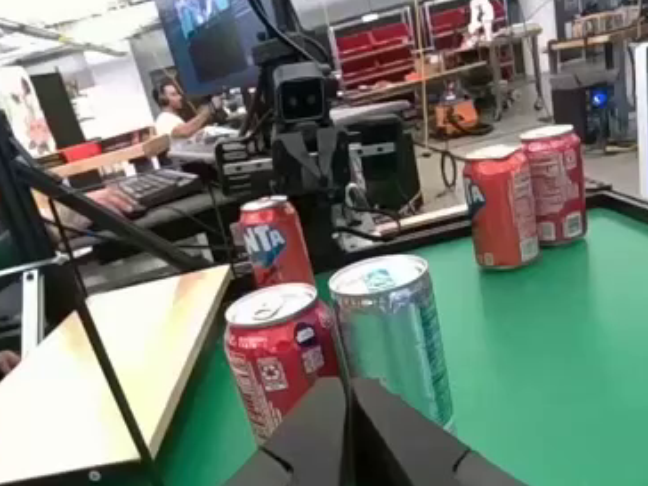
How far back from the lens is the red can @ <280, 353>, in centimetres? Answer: 30.4 cm
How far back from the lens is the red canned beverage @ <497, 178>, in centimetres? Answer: 56.5 cm
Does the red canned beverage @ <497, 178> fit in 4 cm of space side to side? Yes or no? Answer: no
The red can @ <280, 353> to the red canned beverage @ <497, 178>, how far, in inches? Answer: 14.4 in
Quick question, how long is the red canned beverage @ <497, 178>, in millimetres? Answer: 123 mm
